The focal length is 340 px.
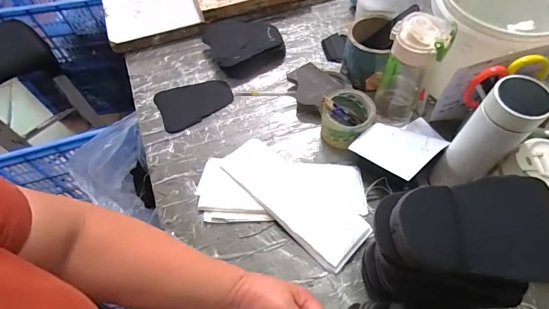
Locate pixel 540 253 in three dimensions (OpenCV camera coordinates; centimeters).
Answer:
(24.0, 8.9, 30.3)

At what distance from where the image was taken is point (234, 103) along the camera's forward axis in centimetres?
68.0

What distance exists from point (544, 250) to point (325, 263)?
0.275 metres

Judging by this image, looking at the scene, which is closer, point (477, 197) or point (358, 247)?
point (477, 197)

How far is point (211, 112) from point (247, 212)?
0.747 feet

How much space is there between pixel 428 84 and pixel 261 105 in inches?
12.71

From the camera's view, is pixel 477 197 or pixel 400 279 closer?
pixel 477 197

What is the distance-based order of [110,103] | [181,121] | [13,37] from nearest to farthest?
1. [181,121]
2. [13,37]
3. [110,103]

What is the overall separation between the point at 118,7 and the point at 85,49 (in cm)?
60.3

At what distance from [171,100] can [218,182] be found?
0.219 metres

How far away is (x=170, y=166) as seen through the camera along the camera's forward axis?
617 millimetres

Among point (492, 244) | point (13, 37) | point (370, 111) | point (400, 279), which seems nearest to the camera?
point (492, 244)

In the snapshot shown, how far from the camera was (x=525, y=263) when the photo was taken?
0.305 meters

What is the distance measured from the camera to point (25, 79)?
139.0cm

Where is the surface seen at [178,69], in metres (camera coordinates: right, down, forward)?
(-0.209, -0.185, 0.745)

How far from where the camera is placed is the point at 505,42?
1.657ft

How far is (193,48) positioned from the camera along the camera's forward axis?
2.499 ft

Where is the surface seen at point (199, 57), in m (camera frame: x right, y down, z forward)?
(-0.166, -0.215, 0.756)

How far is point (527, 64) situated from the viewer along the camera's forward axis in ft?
1.386

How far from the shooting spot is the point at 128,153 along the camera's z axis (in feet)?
3.061

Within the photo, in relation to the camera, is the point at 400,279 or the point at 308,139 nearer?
the point at 400,279

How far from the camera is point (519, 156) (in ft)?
1.369

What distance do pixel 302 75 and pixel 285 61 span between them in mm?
79
